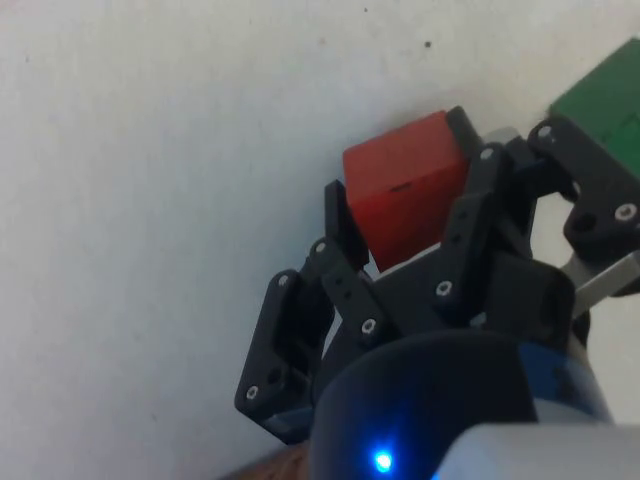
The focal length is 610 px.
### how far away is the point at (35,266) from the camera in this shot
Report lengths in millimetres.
The depth is 340 millimetres.

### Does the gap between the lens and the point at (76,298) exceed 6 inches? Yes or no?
Yes.

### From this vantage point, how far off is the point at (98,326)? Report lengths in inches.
Estimated at 14.4 inches.

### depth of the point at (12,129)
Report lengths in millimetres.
The point at (12,129) sits about 297 millimetres away.

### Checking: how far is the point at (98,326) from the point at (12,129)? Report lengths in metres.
Close to 0.126 metres.

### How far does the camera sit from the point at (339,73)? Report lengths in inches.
Depth: 11.4 inches.

